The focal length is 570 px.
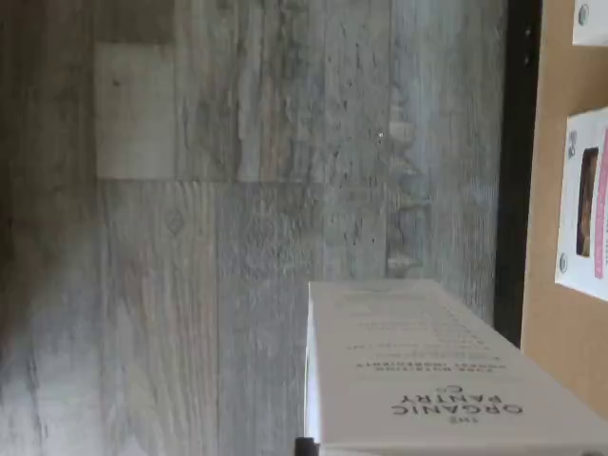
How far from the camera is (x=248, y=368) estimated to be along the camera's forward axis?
48.7 cm

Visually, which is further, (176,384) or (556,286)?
(176,384)

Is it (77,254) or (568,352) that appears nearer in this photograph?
(568,352)

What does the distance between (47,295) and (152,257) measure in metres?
0.09

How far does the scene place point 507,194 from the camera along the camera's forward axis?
1.551 ft

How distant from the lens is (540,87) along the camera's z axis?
41.3 centimetres

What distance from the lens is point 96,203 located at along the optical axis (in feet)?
1.53

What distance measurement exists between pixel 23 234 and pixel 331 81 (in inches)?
10.99

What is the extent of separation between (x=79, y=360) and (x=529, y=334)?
0.36 m

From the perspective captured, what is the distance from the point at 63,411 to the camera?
0.48 metres

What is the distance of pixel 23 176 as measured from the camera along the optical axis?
0.46 meters

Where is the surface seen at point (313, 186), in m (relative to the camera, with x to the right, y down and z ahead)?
(0.001, -0.043, 0.476)

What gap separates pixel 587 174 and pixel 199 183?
0.943 feet

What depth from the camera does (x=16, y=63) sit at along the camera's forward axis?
45.5cm

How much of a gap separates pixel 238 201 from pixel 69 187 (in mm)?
136

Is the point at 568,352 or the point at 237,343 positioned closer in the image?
the point at 568,352

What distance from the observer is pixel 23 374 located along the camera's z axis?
47.8 cm

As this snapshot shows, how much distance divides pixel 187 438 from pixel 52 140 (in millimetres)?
270

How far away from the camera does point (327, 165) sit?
47.5 cm

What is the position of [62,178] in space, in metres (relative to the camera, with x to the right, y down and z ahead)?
(-0.201, -0.048, 0.464)

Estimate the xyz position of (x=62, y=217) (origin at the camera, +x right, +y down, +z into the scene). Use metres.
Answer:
(-0.203, -0.017, 0.467)
